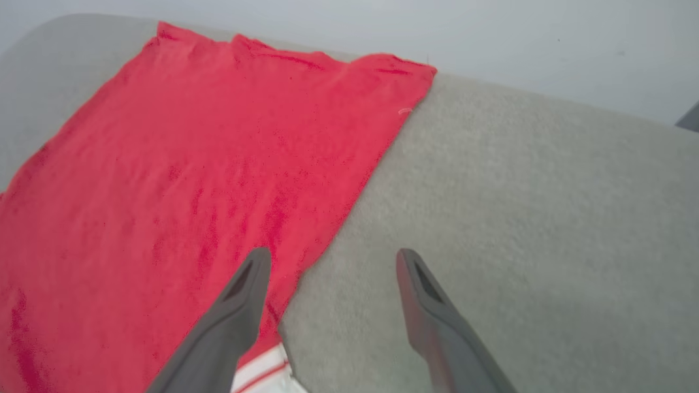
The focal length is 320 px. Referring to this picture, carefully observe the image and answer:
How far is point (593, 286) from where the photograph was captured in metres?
0.217

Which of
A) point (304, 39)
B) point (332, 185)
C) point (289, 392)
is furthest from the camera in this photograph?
point (304, 39)

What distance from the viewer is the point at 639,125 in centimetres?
27.8

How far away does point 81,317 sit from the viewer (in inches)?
9.25

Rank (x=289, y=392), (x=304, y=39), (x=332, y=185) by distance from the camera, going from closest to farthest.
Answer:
(x=289, y=392) < (x=332, y=185) < (x=304, y=39)

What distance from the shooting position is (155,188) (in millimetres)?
279

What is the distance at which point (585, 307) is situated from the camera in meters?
0.211

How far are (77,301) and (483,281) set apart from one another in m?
0.311

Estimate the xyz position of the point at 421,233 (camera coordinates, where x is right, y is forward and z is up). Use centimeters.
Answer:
(5.2, 24.0, -2.7)

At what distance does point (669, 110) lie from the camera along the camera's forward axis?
0.388m

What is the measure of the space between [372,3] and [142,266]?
15.68 inches

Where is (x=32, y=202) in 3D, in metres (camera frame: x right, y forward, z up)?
(-0.310, 0.287, -0.006)

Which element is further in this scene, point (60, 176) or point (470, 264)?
point (60, 176)

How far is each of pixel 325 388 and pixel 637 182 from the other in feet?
0.893

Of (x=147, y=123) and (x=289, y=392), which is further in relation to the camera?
(x=147, y=123)

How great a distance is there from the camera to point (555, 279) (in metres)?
0.220

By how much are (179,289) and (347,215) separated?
0.140 metres

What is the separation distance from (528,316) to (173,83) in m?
0.393

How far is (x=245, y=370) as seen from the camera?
20.0cm

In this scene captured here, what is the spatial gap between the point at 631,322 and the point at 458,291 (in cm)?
10.6

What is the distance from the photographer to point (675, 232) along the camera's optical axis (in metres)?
0.231

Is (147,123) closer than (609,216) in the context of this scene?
No

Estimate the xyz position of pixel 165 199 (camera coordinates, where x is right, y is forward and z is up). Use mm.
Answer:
(-162, 273, -3)
